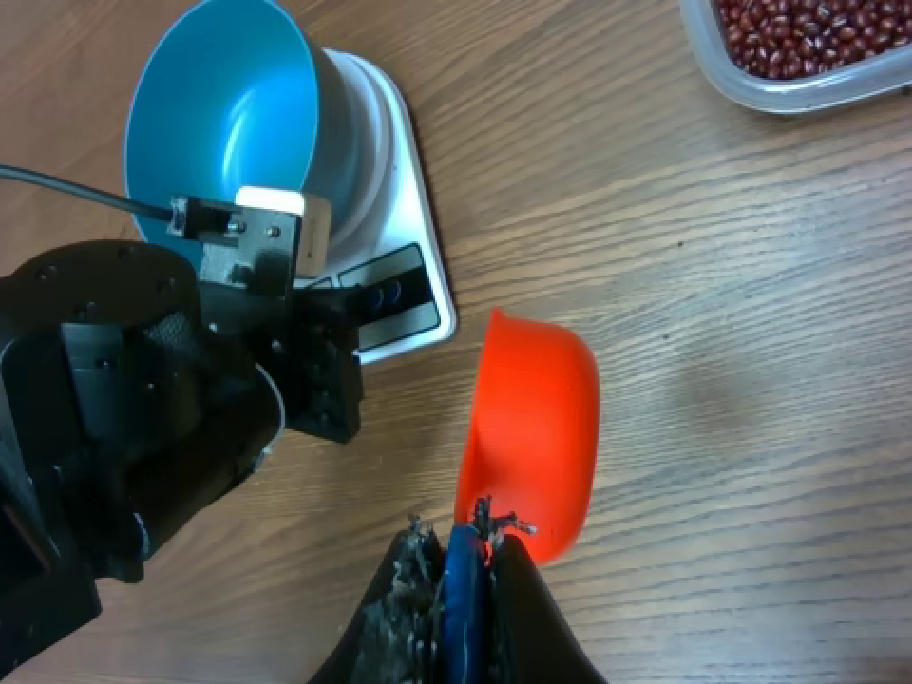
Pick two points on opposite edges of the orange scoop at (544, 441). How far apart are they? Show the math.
True size ≈ 2.9 cm
Edge pixels: (470, 428), (595, 450)
Size in pixels = √((595 − 470)² + (450 − 428)²) = 127 px
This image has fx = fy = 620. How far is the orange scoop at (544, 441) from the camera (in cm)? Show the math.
Distance from the camera = focal length × true size / size in pixels = 620 × 2.9 / 127 = 14.2 cm
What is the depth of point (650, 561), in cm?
33.8
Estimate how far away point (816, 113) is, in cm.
30.7
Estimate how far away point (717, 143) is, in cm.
32.9
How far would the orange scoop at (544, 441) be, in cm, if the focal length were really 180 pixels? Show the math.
Distance from the camera = focal length × true size / size in pixels = 180 × 2.9 / 127 = 4.1 cm
